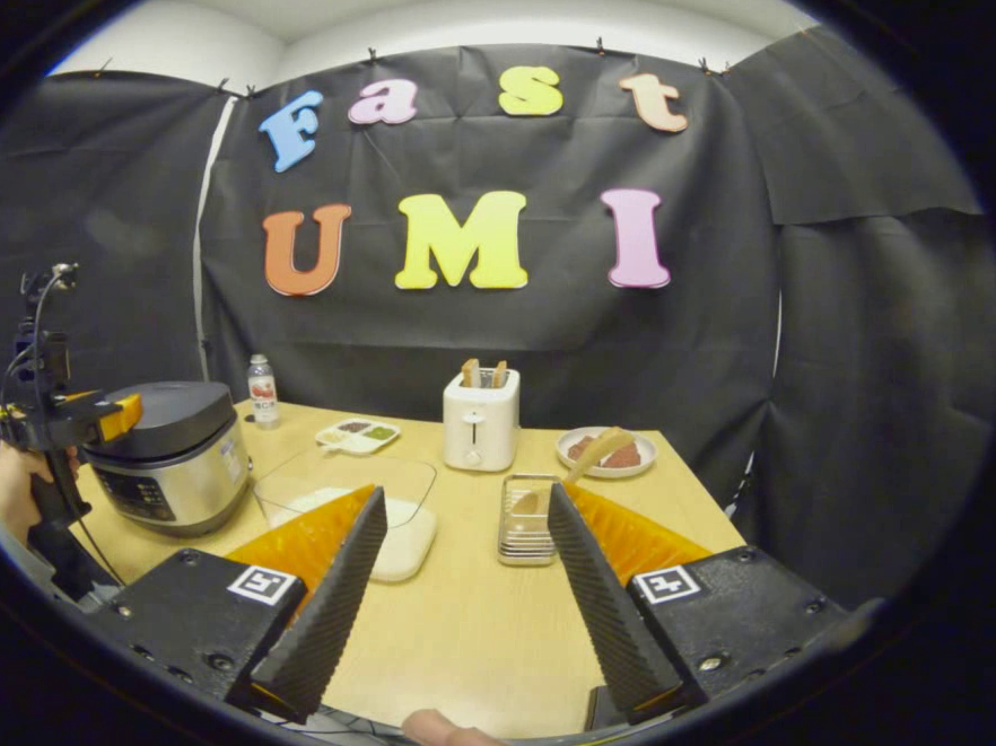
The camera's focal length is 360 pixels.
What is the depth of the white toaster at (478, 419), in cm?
63.0
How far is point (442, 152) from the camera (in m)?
0.943
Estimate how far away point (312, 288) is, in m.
1.014
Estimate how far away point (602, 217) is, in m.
0.857
